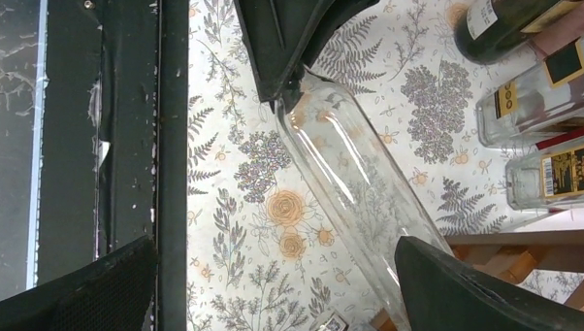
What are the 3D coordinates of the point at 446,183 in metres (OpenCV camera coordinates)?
(0.182, 0.022, 0.499)

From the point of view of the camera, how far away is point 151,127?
0.465 m

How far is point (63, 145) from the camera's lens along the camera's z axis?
44.7 cm

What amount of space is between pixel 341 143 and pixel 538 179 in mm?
279

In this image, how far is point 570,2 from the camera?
15.54 inches

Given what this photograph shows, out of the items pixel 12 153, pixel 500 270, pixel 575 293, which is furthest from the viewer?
pixel 12 153

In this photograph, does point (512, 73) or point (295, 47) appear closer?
point (295, 47)

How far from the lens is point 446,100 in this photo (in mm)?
518

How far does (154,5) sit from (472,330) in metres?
0.499

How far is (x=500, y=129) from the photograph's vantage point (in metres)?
0.474

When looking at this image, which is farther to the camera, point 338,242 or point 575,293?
point 338,242

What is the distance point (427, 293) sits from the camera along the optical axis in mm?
120

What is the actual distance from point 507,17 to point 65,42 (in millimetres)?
473

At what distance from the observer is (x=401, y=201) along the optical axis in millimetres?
297

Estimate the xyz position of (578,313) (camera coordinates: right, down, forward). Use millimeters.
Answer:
(57, 29, 82)

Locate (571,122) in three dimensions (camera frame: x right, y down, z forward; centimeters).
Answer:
(26.5, -4.0, 40.6)

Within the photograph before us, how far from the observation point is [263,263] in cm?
45.3

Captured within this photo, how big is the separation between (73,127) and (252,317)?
0.930ft

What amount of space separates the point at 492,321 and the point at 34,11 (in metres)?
0.547

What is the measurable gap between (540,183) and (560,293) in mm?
149

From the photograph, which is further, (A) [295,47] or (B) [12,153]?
(B) [12,153]

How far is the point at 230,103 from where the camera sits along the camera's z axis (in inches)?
18.99

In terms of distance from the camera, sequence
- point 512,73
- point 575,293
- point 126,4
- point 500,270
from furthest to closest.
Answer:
point 512,73 → point 126,4 → point 500,270 → point 575,293
